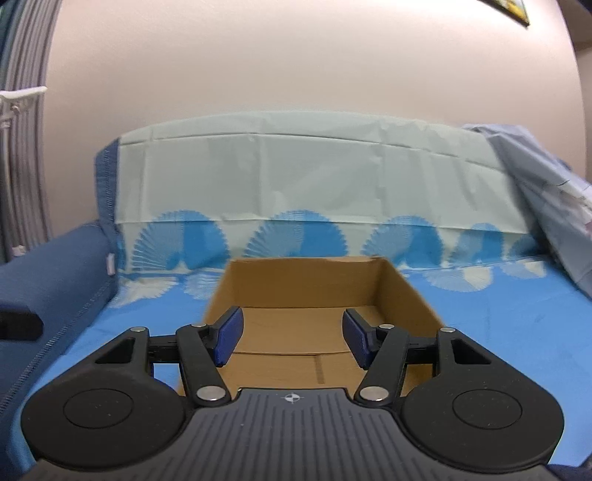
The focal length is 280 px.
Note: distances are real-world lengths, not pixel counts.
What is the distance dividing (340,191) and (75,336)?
70.8 centimetres

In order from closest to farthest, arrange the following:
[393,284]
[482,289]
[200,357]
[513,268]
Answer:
[200,357]
[393,284]
[482,289]
[513,268]

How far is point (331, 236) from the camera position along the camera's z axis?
702 mm

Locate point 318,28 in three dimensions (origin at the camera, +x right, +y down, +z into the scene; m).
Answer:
(0.085, -0.735, 0.704)

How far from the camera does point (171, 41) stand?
0.67m

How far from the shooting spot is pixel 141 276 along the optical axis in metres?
0.66

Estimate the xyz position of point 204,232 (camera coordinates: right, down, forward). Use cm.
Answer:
(-22.1, -4.1, 66.5)

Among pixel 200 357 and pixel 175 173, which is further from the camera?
pixel 175 173

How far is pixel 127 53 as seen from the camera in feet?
2.14

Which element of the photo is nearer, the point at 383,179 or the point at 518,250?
the point at 383,179

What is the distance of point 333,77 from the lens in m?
0.76

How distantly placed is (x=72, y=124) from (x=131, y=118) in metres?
0.28

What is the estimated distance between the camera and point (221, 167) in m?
0.65

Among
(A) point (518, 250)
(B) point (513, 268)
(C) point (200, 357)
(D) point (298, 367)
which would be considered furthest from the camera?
(A) point (518, 250)

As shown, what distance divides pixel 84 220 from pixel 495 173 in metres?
1.48

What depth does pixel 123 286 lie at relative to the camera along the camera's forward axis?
2.118 ft

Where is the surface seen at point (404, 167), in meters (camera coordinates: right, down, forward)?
(0.310, -0.224, 0.699)

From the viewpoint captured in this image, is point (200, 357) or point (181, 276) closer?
point (200, 357)

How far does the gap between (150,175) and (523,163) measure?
115.8 centimetres

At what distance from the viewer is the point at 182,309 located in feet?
1.80

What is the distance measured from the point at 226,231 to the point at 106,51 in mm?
848

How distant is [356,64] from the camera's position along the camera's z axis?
0.75 meters

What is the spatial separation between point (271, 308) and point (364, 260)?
19.6 cm
